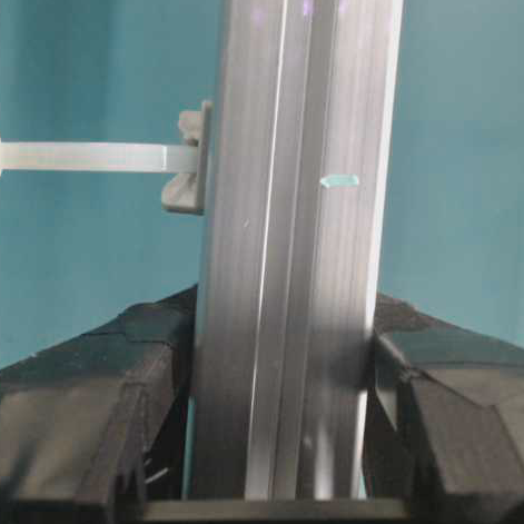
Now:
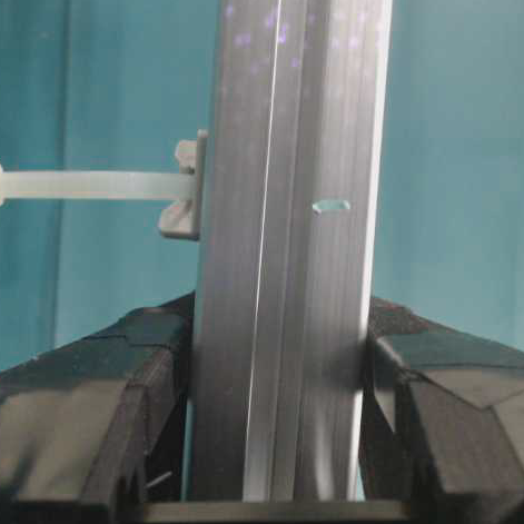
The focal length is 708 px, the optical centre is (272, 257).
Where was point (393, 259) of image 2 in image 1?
[385, 250]
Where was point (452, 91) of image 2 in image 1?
[459, 56]
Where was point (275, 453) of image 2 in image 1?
moved
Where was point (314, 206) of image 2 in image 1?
moved
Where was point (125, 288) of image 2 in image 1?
[67, 274]
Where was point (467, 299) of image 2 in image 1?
[469, 299]
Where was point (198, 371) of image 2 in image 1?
moved
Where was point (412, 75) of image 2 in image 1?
[413, 35]
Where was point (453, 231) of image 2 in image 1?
[455, 220]
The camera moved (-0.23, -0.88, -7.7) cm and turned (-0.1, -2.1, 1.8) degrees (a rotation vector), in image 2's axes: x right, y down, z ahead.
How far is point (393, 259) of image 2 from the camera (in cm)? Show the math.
In image 1: (385, 250)
Lens distortion: small
With the camera's turn undone = (385, 250) rotated by (0.1, 2.1, -1.8) degrees = (411, 245)
Parallax in x = 411 - 393 = 18 px
Pixels from centre = 411 - 272 = 139 px
Depth = (focal length * move right - pixels from centre * move ahead) / parallax = (708 * (-0.23) - 139 * (-7.7)) / 18 = (-162.84 - (-1070.3)) / 18 = 907.46 / 18 = 50.4 cm
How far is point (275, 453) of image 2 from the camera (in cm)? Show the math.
In image 1: it moved, so can't triangulate
Depth by eye ~ 11.4 cm
